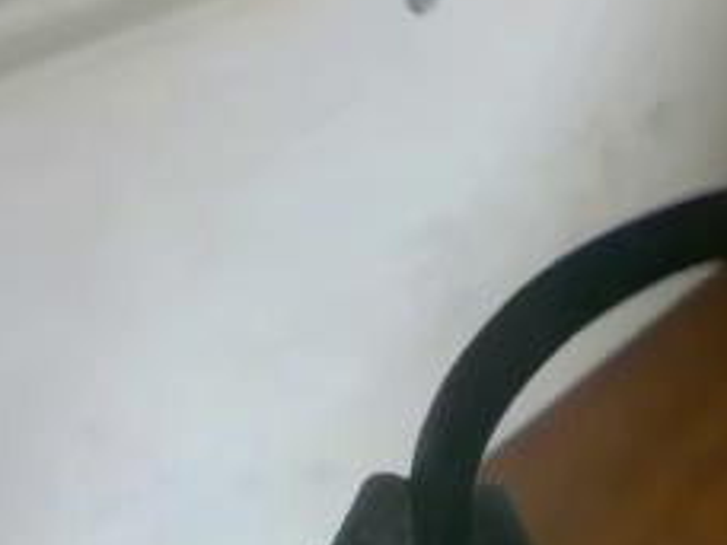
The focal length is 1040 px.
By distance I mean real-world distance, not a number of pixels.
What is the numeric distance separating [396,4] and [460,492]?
1.136 feet

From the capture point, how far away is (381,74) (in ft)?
1.396

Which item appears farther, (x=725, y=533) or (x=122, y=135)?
(x=725, y=533)

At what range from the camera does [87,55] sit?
330 millimetres

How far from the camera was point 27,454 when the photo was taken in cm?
39.9

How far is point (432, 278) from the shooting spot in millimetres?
523

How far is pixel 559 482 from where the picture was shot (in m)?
0.641

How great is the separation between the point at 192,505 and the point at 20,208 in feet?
0.618

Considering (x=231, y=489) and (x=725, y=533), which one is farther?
(x=725, y=533)

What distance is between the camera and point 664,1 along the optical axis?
54.9cm

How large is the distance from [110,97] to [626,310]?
0.466 meters

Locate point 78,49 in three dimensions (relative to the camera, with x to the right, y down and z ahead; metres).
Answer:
(-0.089, -0.070, 0.328)

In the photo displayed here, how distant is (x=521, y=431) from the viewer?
2.212 ft

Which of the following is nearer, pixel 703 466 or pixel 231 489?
pixel 231 489

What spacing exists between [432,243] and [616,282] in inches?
16.63

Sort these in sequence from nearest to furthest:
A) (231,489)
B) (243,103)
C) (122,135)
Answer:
(122,135), (243,103), (231,489)

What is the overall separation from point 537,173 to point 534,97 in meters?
0.051

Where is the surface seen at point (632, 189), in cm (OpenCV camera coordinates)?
(16.7, -5.1, 62.8)

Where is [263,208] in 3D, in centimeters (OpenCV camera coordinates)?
(-3.9, -2.6, 41.9)

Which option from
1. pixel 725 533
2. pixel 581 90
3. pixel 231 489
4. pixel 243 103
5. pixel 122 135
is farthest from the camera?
pixel 725 533

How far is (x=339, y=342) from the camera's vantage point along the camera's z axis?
19.57 inches

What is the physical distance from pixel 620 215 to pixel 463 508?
0.569 m

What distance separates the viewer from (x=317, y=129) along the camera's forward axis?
0.415 meters
